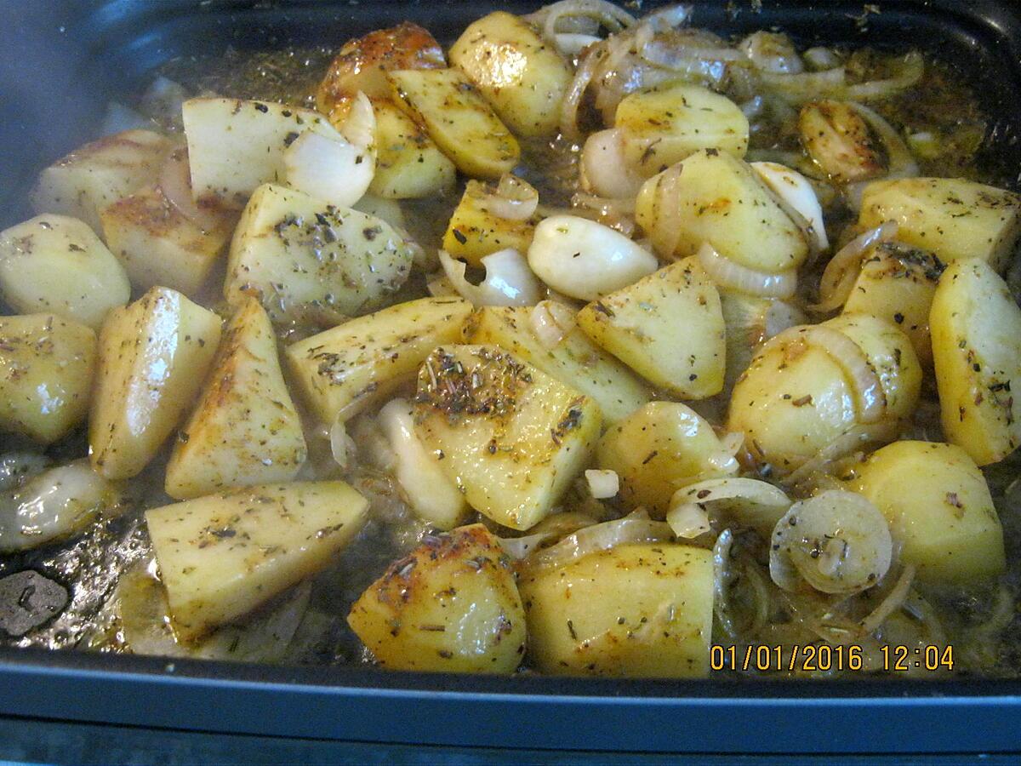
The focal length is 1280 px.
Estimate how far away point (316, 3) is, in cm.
53.8
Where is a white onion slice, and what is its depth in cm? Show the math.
Location: (496, 280)
Endpoints: (443, 270), (540, 287)
Size in the image = sqrt((540 - 443)**2 + (287 - 270)**2) = 98 px
Physical size ~ 3.3 cm
Depth = focal length * physical size / size in the image = 1280 * 3.3 / 98 = 43.1 cm
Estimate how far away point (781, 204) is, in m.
0.43
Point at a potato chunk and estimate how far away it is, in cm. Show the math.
Location: (247, 546)
Endpoints: (163, 581), (363, 500)
Size in the image = sqrt((363 - 163)**2 + (581 - 500)**2) = 216 px
Physical size ~ 6.1 cm
Depth = focal length * physical size / size in the image = 1280 * 6.1 / 216 = 36.1 cm
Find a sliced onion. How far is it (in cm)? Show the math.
Location: (601, 540)
Endpoints: (525, 562), (664, 522)
Size in the image = sqrt((664 - 525)**2 + (562 - 522)**2) = 145 px
Physical size ~ 4.1 cm
Depth = focal length * physical size / size in the image = 1280 * 4.1 / 145 = 36.2 cm
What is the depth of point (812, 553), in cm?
35.8
